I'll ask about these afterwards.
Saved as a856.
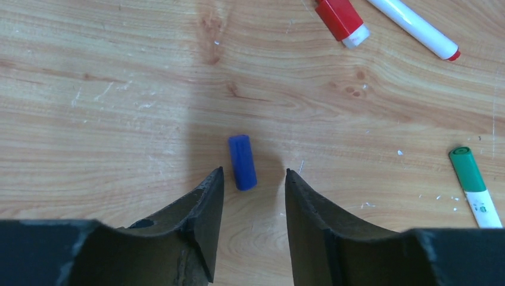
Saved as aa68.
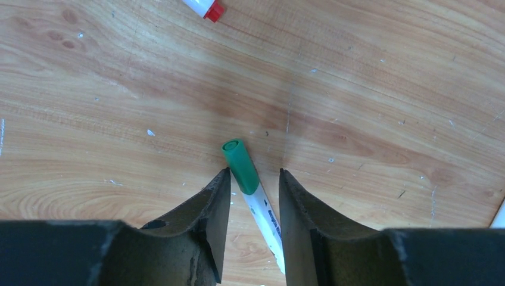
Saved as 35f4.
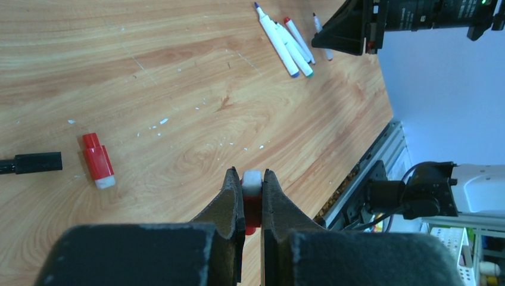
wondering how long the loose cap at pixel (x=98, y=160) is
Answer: 4.1 cm
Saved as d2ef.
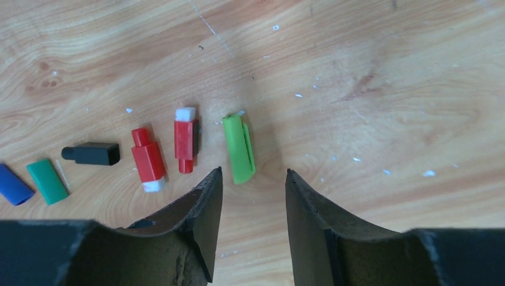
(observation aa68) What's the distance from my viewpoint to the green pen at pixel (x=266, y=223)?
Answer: 16.3 cm
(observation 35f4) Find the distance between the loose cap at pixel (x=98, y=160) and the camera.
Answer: 18.5 cm
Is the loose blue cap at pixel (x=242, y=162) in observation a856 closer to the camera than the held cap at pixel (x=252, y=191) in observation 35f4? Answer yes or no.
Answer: no
